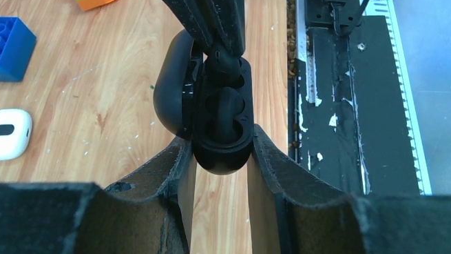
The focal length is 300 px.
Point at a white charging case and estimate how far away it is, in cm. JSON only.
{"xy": [7, 127], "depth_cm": 29.7}
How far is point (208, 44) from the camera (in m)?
0.12
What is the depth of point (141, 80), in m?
0.35
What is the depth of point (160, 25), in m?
0.38
